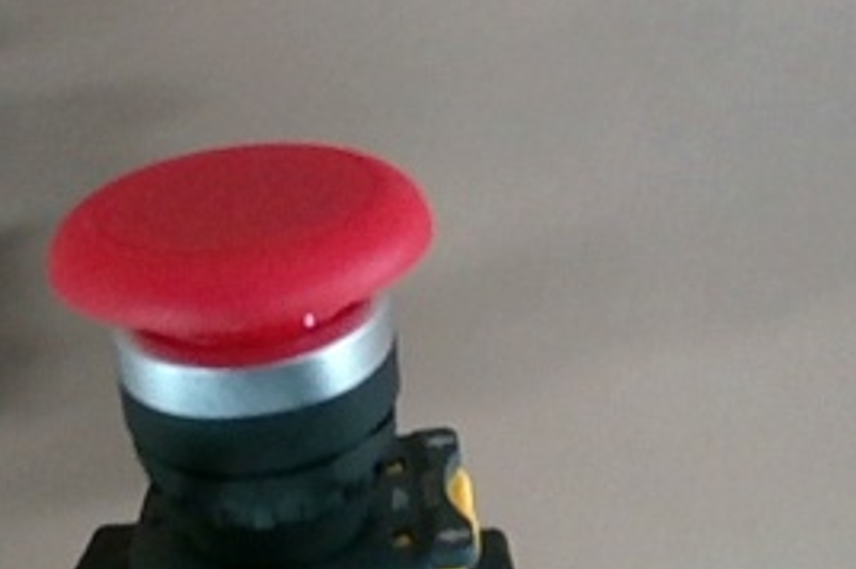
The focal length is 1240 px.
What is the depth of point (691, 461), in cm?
25.2
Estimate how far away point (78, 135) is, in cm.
22.1
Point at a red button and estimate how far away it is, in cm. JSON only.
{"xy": [241, 254], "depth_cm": 12.3}
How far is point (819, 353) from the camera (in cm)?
24.5
